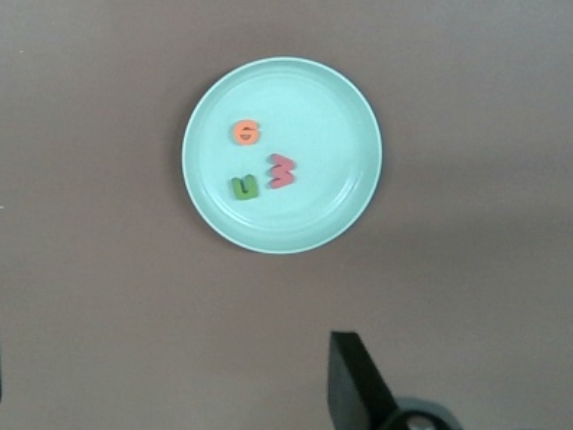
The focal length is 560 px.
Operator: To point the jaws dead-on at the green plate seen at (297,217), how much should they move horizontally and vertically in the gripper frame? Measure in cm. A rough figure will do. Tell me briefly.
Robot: Shift 11cm to the right and 7cm down.
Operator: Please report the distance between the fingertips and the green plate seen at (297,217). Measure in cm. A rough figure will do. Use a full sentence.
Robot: The distance separating the green plate seen at (297,217) from the fingertips is 43cm.
